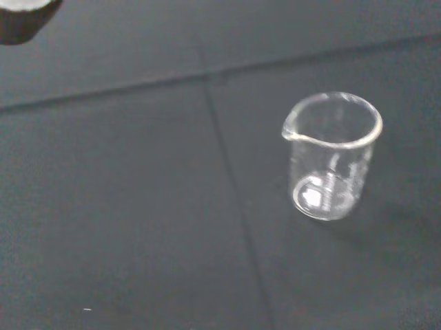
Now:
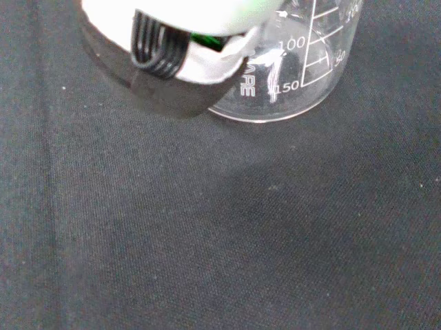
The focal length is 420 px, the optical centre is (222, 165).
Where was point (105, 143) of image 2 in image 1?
[267, 227]
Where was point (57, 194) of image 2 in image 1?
[253, 245]
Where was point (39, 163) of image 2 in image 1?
[244, 233]
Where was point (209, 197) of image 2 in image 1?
[308, 250]
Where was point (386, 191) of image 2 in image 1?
[375, 251]
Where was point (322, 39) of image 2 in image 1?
[351, 195]
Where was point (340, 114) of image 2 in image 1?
[359, 220]
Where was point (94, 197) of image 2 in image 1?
[266, 247]
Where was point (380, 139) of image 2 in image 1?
[374, 231]
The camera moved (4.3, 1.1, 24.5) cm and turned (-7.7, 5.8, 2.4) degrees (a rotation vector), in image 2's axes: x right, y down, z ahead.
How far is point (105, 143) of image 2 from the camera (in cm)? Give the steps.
Same point in image 1: (267, 227)
Lens distortion: small
Corrected for the turn = (267, 227) rotated by (7.7, -5.8, -2.4) degrees = (225, 169)
Disparity in x = 225 - 105 = 120 px
Pixels from centre = 225 - 222 = 3 px
Depth = (focal length · move right - pixels from centre · move ahead) / disparity = (420 · 4.3 - 3 · 24.5) / 120 = (1806 - 73.5) / 120 = 1732.5 / 120 = 14.4 cm
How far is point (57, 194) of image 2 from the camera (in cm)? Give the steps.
Same point in image 1: (253, 245)
Lens distortion: small
Corrected for the turn = (253, 245) rotated by (7.7, -5.8, -2.4) degrees = (212, 187)
Disparity in x = 212 - 57 = 155 px
Pixels from centre = 212 - 222 = -10 px
Depth = (focal length · move right - pixels from centre · move ahead) / disparity = (420 · 4.3 - (-10) · 24.5) / 155 = (1806 - (-245)) / 155 = 2051 / 155 = 13.2 cm
